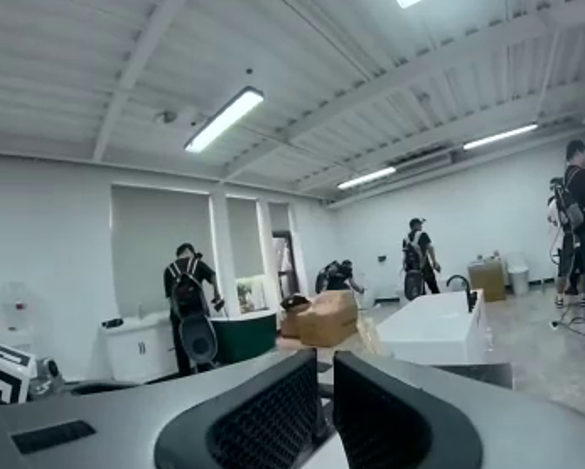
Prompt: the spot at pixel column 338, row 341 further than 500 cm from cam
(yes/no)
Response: No

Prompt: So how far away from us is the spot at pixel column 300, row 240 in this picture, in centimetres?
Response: 484.6 cm

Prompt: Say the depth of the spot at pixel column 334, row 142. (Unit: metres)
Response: 3.613 m

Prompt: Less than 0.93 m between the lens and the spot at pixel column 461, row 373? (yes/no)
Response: Yes

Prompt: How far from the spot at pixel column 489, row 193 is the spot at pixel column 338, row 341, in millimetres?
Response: 3584 mm

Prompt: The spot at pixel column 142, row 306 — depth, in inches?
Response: 118.6 in

